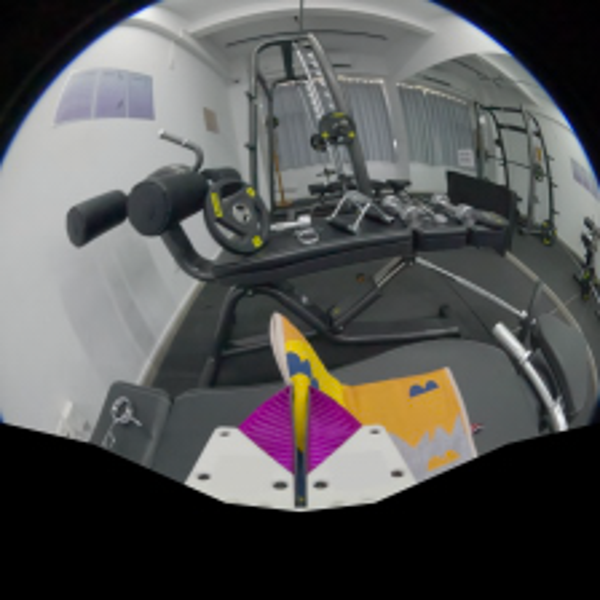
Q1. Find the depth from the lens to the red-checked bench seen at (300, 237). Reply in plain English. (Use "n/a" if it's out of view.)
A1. n/a

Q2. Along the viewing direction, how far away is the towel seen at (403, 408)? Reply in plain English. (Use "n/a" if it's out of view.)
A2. Looks like 0.29 m.

